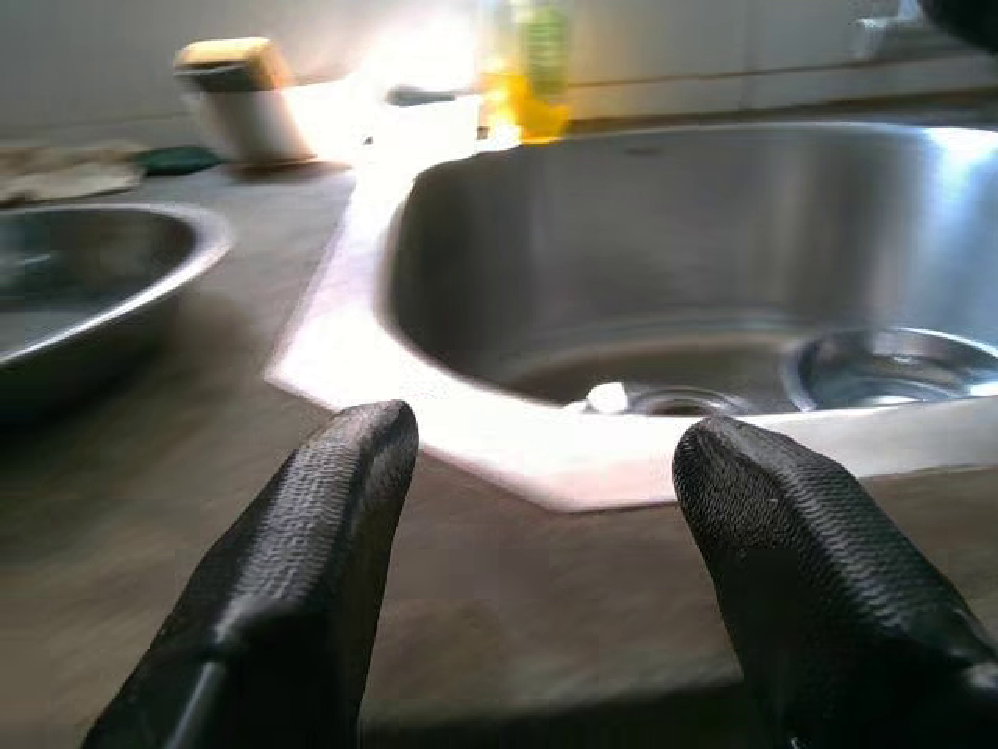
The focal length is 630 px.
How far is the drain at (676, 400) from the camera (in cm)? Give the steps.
True size ≈ 13.4 cm
Opposite edges: (587, 397), (747, 403)
Size in the image = √((747 - 587)² + (403 - 397)²) = 160 px
Distance from the camera = focal length · true size / size in the image = 630 · 13.4 / 160 = 52.8 cm
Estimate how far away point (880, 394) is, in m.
0.454
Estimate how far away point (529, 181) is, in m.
0.529
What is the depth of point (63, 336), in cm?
13.6
